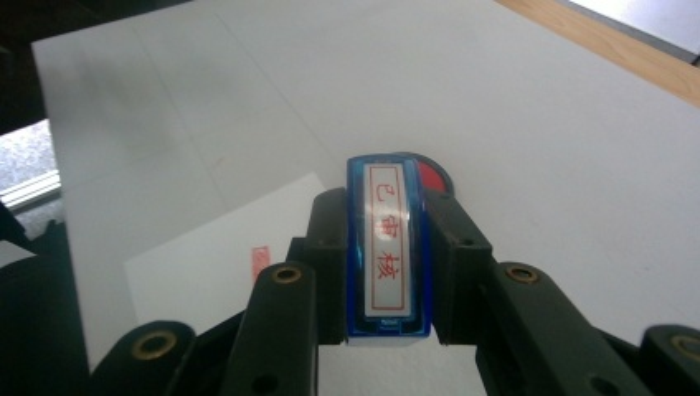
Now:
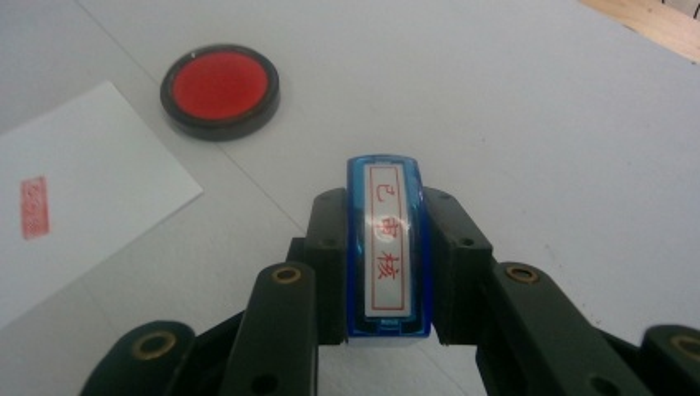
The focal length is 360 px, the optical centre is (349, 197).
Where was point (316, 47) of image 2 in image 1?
[479, 158]
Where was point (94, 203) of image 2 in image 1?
hidden
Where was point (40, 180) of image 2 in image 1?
[264, 248]
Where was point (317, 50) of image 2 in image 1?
[481, 161]
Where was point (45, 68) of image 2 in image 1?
[266, 155]
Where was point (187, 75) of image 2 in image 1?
hidden
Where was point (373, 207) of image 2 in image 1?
moved
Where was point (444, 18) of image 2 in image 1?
[598, 141]
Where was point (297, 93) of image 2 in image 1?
[465, 200]
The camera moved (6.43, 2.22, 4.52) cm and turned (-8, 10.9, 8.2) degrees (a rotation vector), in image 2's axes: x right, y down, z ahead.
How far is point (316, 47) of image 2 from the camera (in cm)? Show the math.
In image 1: (479, 158)
Lens distortion: small
With the camera's turn undone = (479, 158) rotated by (8, -10.9, -8.2) degrees = (398, 96)
Parallax in x = 398 - 316 = 82 px
Pixels from centre = 398 - 349 = 49 px
Depth = (focal length * move right - pixels from centre * move ahead) / parallax = (360 * 6.43 - 49 * 4.52) / 82 = (2314.8 - 221.48) / 82 = 2093.32 / 82 = 25.5 cm
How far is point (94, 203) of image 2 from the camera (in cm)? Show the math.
In image 1: hidden, so can't triangulate
Depth by eye ≈ 18.6 cm
